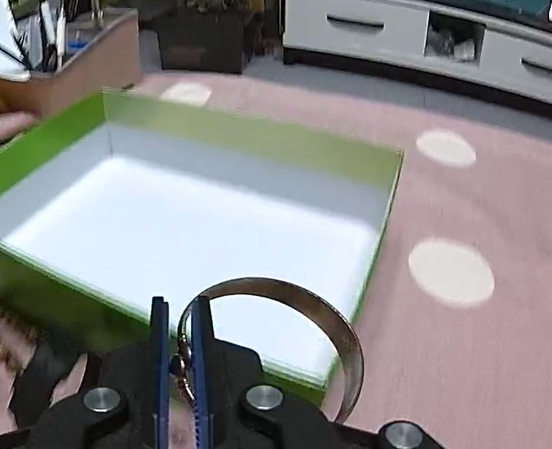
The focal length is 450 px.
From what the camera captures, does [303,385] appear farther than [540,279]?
No

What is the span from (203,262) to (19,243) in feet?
0.491

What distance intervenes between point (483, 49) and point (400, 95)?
416 mm

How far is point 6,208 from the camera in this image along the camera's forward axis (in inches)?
12.24

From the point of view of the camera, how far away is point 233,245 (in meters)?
0.337

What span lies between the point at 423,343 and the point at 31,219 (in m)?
0.318

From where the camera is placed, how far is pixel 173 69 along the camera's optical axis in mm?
1844

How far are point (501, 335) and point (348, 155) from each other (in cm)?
17.5

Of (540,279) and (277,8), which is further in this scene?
(277,8)

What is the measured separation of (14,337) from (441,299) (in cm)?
29.2

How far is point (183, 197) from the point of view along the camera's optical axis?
378mm

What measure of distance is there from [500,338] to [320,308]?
0.205m

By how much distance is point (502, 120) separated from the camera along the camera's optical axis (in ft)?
5.375

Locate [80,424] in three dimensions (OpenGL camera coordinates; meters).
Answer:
(-0.031, -0.034, -0.065)

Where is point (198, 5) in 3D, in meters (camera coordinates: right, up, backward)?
(-0.323, 1.002, -1.873)

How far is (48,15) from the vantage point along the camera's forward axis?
1.492ft

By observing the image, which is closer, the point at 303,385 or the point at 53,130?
the point at 303,385

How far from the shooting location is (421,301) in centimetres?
30.7

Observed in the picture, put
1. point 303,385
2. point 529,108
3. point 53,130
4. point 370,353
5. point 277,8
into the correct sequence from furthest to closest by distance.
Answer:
point 277,8
point 529,108
point 53,130
point 370,353
point 303,385

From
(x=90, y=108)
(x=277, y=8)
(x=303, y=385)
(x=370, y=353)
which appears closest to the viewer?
(x=303, y=385)

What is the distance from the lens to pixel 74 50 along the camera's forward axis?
47.2 cm

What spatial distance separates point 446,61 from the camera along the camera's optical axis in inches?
66.23

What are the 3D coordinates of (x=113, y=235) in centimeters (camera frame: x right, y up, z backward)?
(-12.5, -0.9, -33.4)
